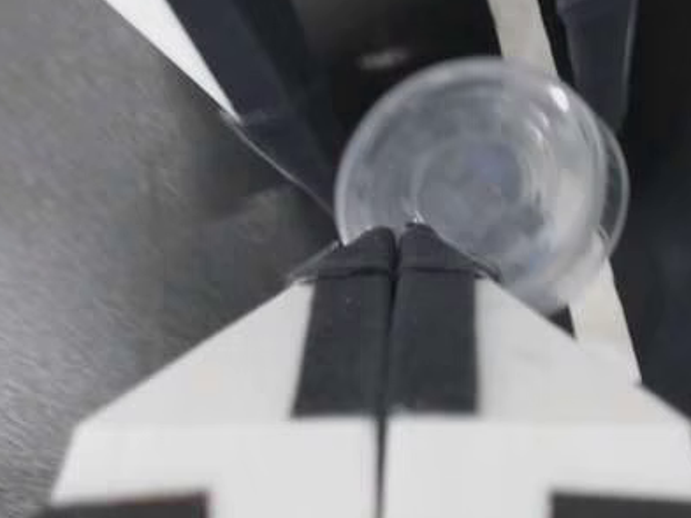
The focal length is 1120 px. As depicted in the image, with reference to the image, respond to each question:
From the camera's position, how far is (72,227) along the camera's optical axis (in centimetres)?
24.7

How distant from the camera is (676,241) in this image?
197 mm

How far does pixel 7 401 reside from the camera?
237 mm

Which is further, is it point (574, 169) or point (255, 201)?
point (255, 201)

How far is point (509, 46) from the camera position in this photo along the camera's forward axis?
8.83 inches

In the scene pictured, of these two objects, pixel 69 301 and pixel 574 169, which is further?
pixel 69 301

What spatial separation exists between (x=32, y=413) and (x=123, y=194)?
50 mm

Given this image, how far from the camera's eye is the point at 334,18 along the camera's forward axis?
0.792 feet

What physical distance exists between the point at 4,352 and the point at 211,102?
7.0cm

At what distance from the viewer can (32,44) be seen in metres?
0.271

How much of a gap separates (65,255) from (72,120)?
0.034 meters

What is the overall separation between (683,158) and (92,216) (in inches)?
4.91

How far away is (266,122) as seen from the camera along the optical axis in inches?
7.00

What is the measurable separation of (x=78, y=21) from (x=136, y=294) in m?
0.074

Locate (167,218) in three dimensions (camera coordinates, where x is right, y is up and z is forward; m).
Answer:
(-0.037, 0.009, 0.238)

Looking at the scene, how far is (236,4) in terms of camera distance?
0.534ft

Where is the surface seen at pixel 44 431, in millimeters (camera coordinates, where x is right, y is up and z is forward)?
(-61, -35, 231)

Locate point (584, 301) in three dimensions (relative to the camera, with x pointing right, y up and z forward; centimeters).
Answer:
(4.3, -0.8, 19.9)

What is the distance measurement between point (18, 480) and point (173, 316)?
46 mm

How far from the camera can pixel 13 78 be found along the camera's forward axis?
0.269 metres

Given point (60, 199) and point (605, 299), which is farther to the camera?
point (60, 199)
